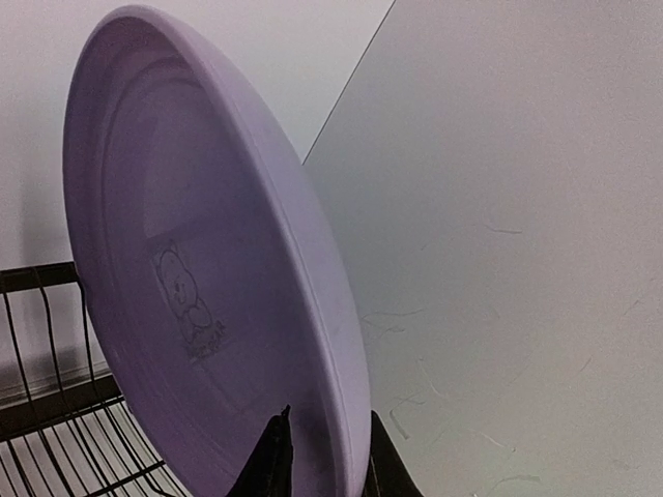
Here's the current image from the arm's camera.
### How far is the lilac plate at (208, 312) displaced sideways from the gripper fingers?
Left: 41 millimetres.

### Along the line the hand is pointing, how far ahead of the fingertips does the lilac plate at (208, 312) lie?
41 millimetres.

